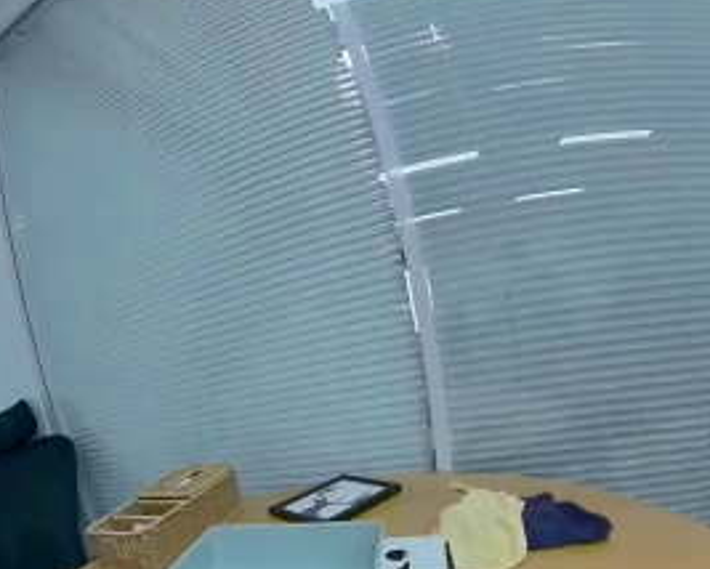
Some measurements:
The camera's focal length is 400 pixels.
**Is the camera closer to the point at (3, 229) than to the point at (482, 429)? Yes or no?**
No

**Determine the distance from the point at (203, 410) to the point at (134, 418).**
22.5 centimeters

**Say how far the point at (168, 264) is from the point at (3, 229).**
66.3 centimeters

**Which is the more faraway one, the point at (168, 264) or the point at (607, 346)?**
The point at (168, 264)

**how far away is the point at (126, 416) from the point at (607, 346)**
111.5 centimeters

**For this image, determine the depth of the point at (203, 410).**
87.1 centimeters

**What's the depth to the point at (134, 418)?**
90.4 centimeters

